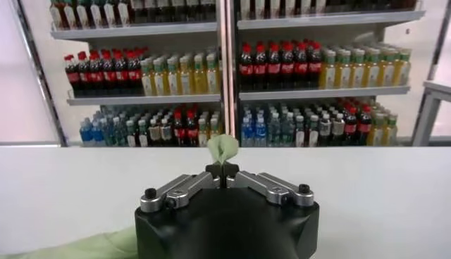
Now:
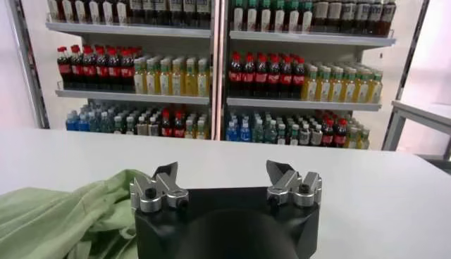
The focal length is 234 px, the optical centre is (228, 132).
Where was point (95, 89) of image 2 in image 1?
[105, 94]
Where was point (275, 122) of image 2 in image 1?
[293, 114]
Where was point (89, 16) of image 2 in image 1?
[91, 21]
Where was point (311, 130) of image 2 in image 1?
[331, 120]
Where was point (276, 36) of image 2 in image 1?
[287, 22]
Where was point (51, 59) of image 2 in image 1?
[60, 68]
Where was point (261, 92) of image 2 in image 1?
[276, 84]
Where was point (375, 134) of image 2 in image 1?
[405, 119]
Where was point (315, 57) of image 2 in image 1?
[332, 40]
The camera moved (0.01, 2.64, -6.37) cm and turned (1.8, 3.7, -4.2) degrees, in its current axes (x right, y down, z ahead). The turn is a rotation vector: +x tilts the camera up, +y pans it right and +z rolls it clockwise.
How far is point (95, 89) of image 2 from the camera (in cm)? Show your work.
Same point in image 1: (105, 94)
Lens distortion: small
With the camera's turn undone = (105, 94) rotated by (-1.8, -3.7, 4.2) degrees = (89, 91)
Disparity in x = 89 − 95 = -6 px, too small to triangulate
Depth ≈ 136.5 cm
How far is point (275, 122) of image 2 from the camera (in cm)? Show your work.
Same point in image 1: (293, 114)
Lens distortion: small
With the camera's turn undone = (293, 114) rotated by (-1.8, -3.7, 4.2) degrees = (278, 126)
Disparity in y = 126 − 122 = 4 px, too small to triangulate
Depth ≈ 143.2 cm
